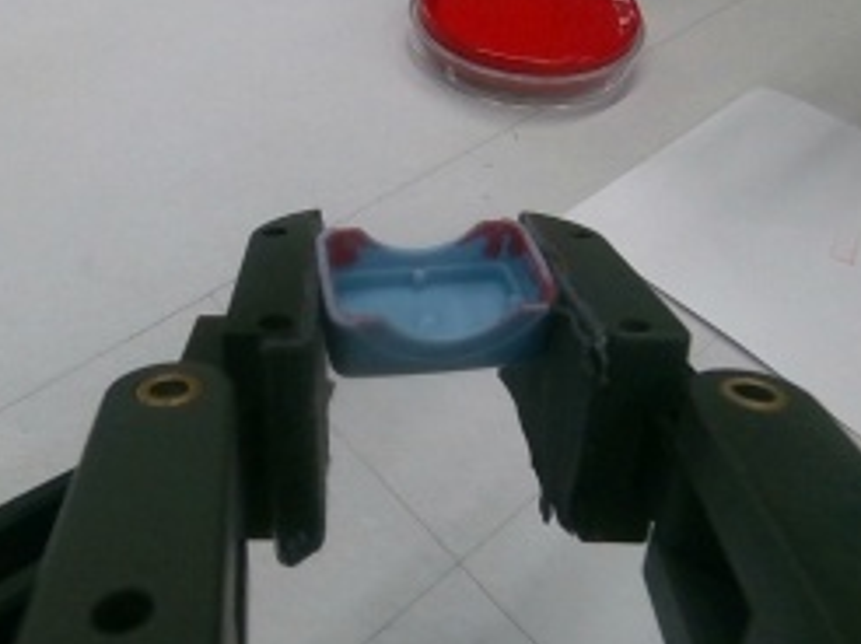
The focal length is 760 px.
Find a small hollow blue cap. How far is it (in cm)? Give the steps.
Position in the image: (421, 288)
Opposite edges: (325, 304), (553, 293)
Size in pixels = √((553 − 325)² + (304 − 293)²) = 228 px
Actual size ≈ 2.3 cm
Distance = focal length × actual size / size in pixels = 760 × 2.3 / 228 = 7.7 cm
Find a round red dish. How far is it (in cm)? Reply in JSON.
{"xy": [526, 15], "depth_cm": 25.8}
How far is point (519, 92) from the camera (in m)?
0.245
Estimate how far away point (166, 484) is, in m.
0.062
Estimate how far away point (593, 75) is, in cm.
24.1
